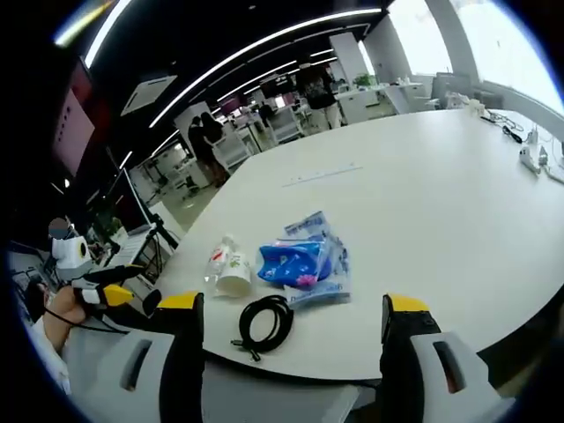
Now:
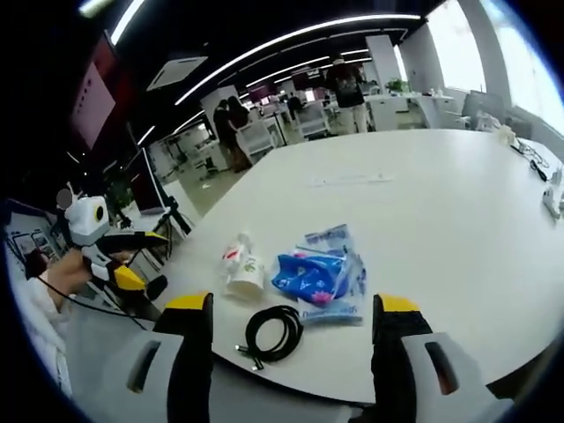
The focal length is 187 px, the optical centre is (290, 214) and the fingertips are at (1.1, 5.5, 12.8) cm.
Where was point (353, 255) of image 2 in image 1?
[332, 238]
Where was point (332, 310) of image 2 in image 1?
[318, 290]
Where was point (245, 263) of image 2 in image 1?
[230, 261]
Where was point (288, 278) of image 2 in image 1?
[273, 269]
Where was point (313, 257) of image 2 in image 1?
[294, 245]
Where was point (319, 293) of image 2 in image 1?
[303, 277]
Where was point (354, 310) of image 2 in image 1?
[340, 287]
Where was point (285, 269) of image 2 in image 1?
[269, 260]
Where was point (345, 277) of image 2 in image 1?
[327, 258]
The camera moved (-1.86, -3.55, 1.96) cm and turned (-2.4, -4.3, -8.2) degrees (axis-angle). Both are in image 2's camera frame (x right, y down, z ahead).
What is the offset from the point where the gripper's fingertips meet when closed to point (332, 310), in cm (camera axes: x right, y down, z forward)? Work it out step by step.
Same point in image 1: (318, 290)
Lens distortion: too large to triangulate
Depth ≈ 27.0 cm
Right of the camera ≈ 6.8 cm
Down from the camera ≈ 15.6 cm
Offset = (right, down, depth) - fingertips = (6.8, 15.6, 27.0) - (1.1, 5.5, 12.8) = (5.7, 10.1, 14.2) cm
Between the fingers? no
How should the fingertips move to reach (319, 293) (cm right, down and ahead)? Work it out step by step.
Same point in image 1: (303, 277)
Lens distortion: too large to triangulate
Depth ≈ 29.4 cm
Right of the camera ≈ 4.9 cm
Down from the camera ≈ 13.4 cm
Offset = (right, down, depth) - fingertips = (4.9, 13.4, 29.4) - (1.1, 5.5, 12.8) = (3.8, 7.9, 16.6) cm
Between the fingers? no
